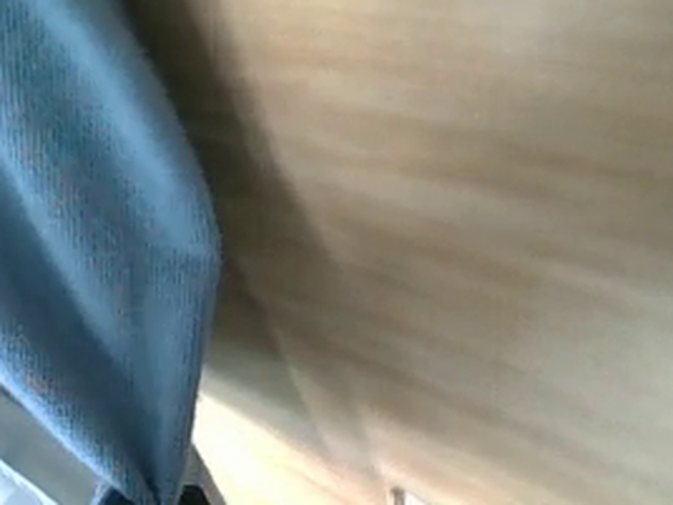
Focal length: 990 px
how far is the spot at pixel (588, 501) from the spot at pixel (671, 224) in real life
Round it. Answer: 0.05m
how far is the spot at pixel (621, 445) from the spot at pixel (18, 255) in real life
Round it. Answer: 0.08m
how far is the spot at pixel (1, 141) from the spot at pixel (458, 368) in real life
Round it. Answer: 0.07m
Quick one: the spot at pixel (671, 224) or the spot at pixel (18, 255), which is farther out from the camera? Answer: the spot at pixel (18, 255)
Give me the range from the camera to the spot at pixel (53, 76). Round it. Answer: 0.12m
